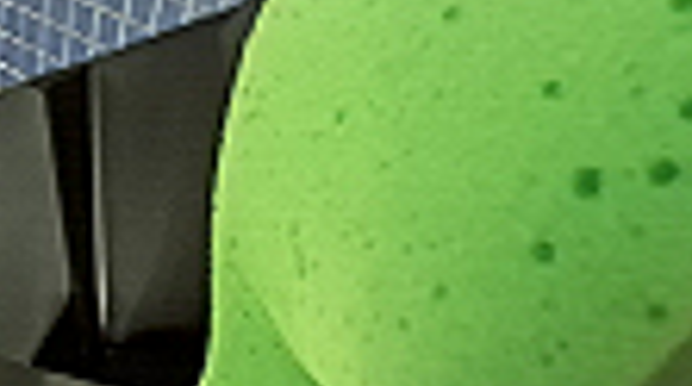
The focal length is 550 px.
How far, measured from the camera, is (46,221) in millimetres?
456

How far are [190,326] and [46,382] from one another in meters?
0.171

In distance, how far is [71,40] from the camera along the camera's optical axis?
0.762 m

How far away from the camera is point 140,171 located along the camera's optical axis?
0.447m

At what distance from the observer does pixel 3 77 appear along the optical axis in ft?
2.782

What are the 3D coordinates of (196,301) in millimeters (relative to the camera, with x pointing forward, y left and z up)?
(424, 119, -86)

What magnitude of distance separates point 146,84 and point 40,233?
16.4 cm

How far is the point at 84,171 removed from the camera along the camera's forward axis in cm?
46.6

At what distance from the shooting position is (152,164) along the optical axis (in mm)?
440

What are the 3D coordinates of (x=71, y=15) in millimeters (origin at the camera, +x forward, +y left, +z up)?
(751, 393, 255)

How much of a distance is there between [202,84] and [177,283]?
0.523 feet

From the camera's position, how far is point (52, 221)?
1.484ft

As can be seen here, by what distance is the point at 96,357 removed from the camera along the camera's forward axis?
1.488 feet

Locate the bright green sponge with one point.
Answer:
(520, 177)

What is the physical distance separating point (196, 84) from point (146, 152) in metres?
0.077
